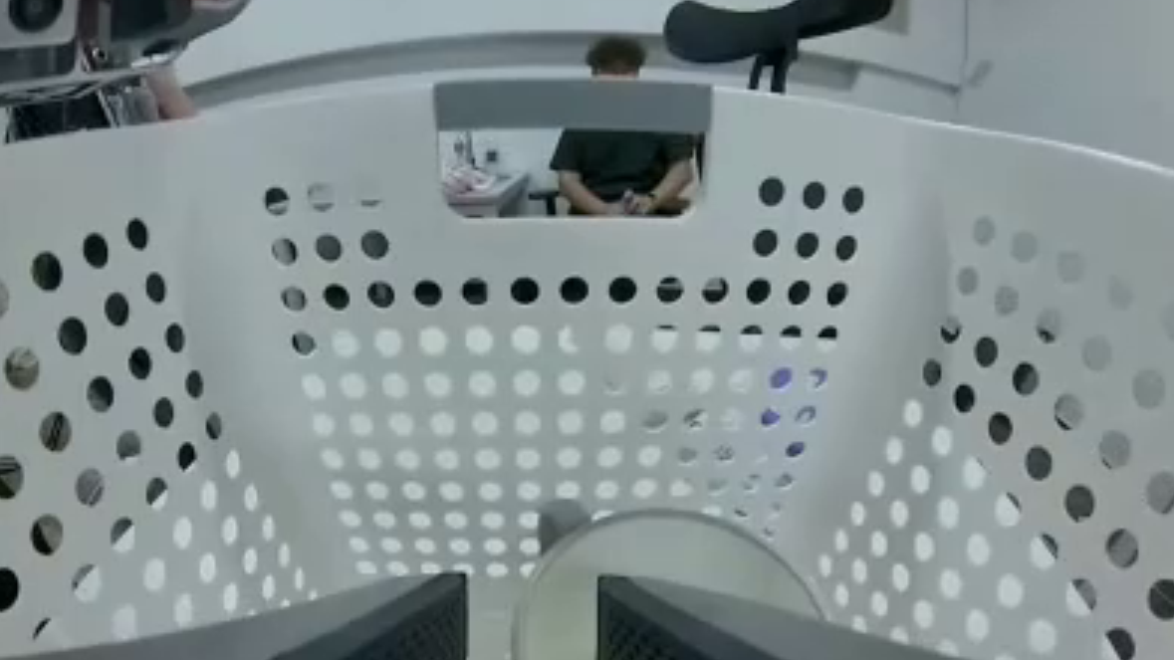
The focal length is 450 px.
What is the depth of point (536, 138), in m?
2.337
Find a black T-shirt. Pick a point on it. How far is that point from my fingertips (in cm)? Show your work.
Where the fingertips would meet: at (503, 564), depth ≈ 10.7 cm
Black T-shirt: at (610, 162), depth ≈ 169.6 cm
Forward = object depth − fingertip depth = 169.6 − 10.7 = 158.9 cm
Right of the fingertips ≈ 31.9 cm
Down from the fingertips ≈ -80.0 cm
Total distance = √(forward² + right² + down²) = √(158.9² + 31.9² + (-80.0)²) = 180.7 cm
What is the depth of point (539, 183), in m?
2.450
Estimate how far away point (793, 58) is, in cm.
49.2
